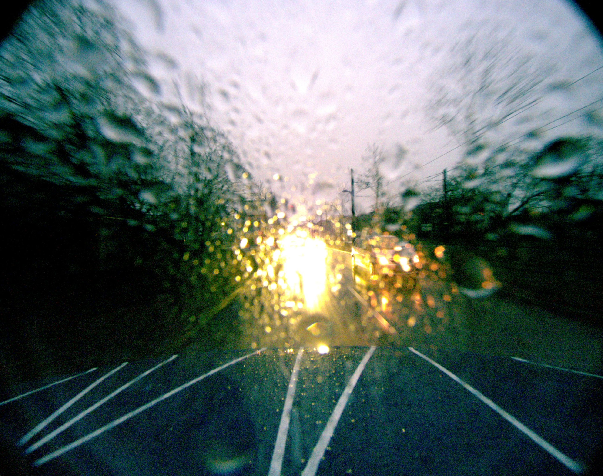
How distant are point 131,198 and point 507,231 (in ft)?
129

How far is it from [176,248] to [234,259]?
4952 mm

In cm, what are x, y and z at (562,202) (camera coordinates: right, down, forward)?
(2996, -436, 2442)

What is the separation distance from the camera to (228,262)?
41.2 feet

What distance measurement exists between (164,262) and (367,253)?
7.76 metres

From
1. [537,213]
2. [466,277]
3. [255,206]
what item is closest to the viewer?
[466,277]

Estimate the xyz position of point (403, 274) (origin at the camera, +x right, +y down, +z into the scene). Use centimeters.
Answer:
(374, 126, 784)

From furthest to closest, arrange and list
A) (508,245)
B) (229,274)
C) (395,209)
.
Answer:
1. (395,209)
2. (508,245)
3. (229,274)

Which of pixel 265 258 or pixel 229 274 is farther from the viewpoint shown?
pixel 265 258

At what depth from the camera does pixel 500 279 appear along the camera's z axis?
7.10 metres

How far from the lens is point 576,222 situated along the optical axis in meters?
22.0

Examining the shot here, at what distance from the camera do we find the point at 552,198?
25.7 m

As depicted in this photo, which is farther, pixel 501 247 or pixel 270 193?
pixel 270 193

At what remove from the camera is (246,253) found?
2184 cm

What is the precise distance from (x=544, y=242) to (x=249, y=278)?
3017cm

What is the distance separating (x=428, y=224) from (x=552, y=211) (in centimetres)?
1639

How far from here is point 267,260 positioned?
14.3 m

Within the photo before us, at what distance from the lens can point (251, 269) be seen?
34.0ft

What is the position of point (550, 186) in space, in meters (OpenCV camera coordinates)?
(25.01, -5.42, 21.40)

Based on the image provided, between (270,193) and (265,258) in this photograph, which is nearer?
(265,258)

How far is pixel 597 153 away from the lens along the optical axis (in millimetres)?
20791

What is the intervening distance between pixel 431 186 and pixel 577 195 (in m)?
23.9

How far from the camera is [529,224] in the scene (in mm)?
27688
